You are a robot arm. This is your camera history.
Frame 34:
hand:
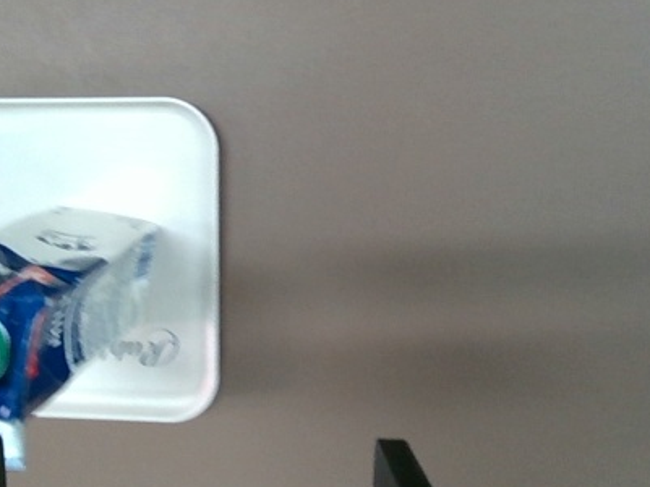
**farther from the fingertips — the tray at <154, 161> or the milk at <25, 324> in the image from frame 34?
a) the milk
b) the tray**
b

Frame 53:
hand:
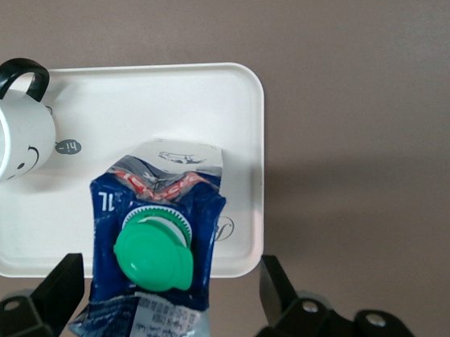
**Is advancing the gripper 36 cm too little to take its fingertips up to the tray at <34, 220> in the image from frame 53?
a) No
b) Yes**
a

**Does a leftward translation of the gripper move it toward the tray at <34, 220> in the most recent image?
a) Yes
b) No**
a

